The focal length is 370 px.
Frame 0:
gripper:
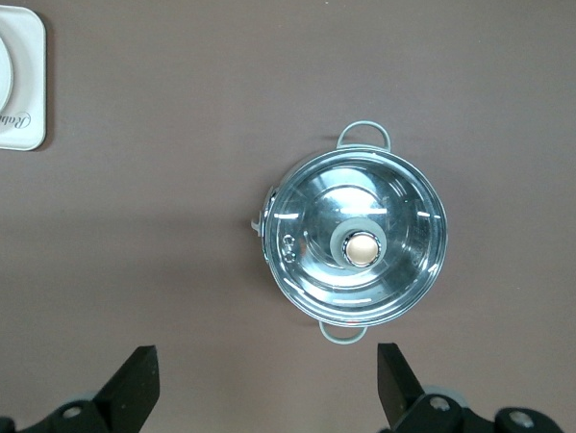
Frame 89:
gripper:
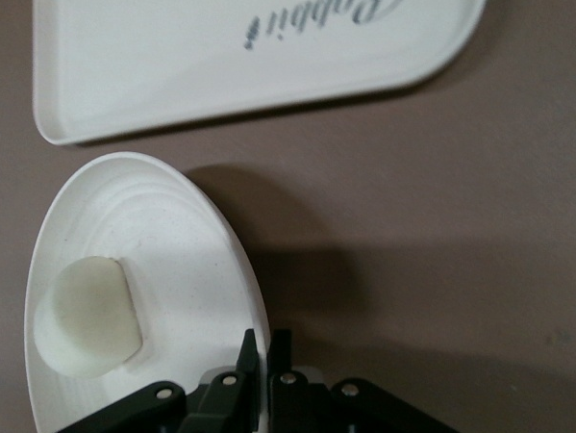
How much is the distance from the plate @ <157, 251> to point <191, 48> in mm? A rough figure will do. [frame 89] around 118 mm
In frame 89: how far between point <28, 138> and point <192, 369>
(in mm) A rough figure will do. around 254 mm
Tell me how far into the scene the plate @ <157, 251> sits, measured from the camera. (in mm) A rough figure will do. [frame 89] around 203 mm
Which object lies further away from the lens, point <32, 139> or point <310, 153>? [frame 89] point <32, 139>
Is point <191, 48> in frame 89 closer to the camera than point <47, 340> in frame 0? yep
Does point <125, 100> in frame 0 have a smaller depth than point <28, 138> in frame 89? nope
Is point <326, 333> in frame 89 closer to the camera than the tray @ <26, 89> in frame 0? yep
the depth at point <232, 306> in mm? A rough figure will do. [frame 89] around 179 mm
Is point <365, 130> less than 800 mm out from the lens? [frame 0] yep
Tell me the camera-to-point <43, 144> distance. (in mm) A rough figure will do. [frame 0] around 616 mm
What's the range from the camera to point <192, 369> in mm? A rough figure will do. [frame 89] around 192 mm
